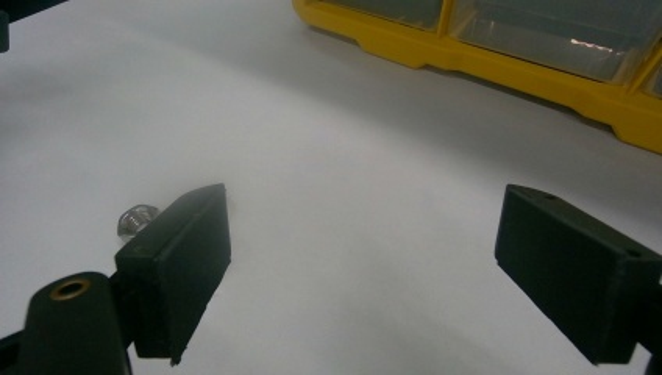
(1) Compute the depth of point column 580, row 53 in camera coordinates. (Unit: centimeters)
Solution: 20.6 centimetres.
(2) How far is point column 572, row 289 from me, looking through this camera in centimeters?
Solution: 7.3 centimetres.
(3) Tell me the distance from the viewpoint to point column 472, row 232. (Unit: centimeters)
Solution: 18.1 centimetres.
